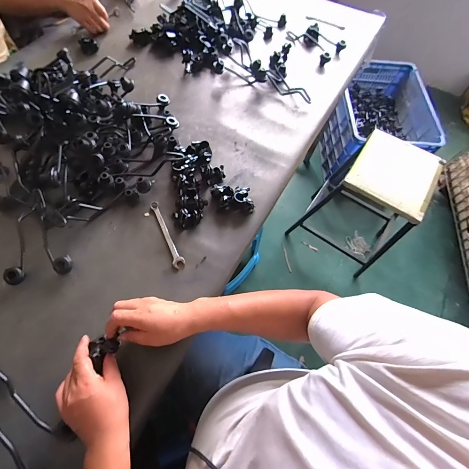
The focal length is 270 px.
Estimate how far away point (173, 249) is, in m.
0.578
